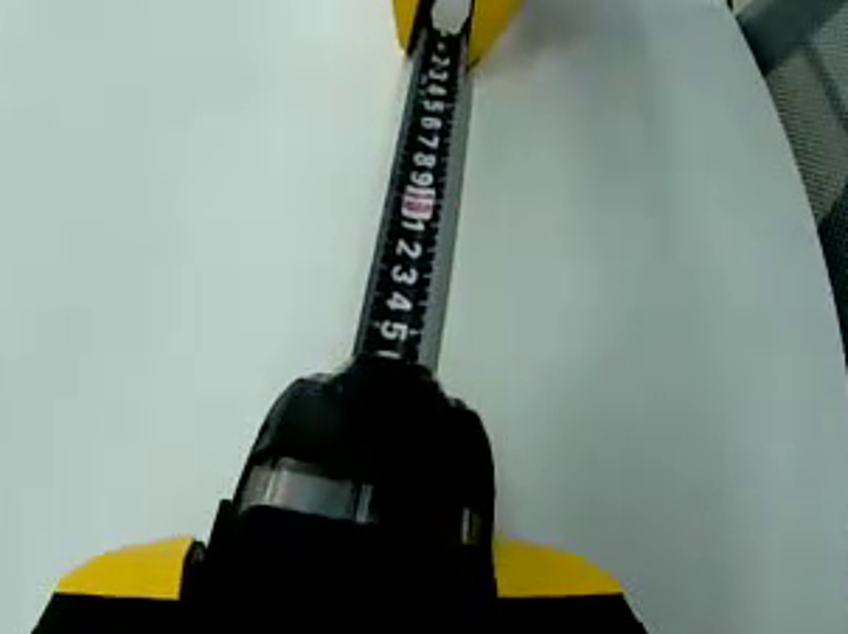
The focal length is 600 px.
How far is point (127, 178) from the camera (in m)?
0.228
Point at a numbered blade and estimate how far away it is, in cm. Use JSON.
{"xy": [408, 284], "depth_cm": 19.7}
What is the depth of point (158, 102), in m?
0.252
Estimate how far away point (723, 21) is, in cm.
31.4
